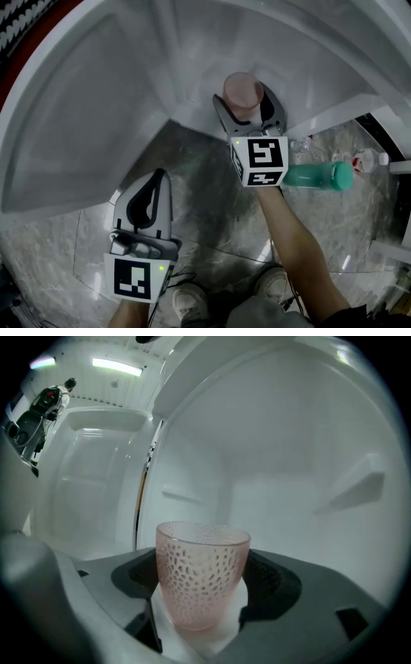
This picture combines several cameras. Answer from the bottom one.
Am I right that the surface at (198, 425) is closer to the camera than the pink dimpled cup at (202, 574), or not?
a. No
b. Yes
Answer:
a
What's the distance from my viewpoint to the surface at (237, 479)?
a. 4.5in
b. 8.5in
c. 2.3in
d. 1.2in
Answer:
b
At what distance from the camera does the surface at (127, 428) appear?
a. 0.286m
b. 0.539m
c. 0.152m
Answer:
c
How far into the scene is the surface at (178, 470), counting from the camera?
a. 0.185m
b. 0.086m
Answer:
a
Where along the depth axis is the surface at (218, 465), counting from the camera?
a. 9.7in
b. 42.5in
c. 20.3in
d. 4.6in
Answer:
a
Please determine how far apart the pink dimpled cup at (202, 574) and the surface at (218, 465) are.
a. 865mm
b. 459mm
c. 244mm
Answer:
c
